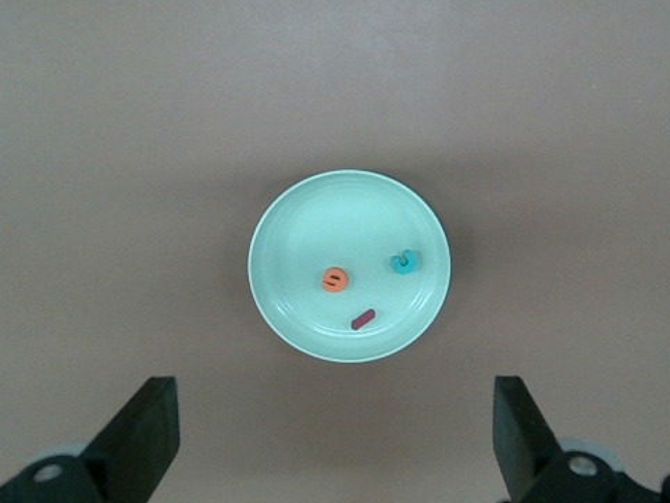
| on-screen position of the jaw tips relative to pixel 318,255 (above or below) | Below. |
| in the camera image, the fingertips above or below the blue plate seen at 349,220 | Below. |
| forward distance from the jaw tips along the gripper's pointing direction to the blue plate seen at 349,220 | 375 mm. |
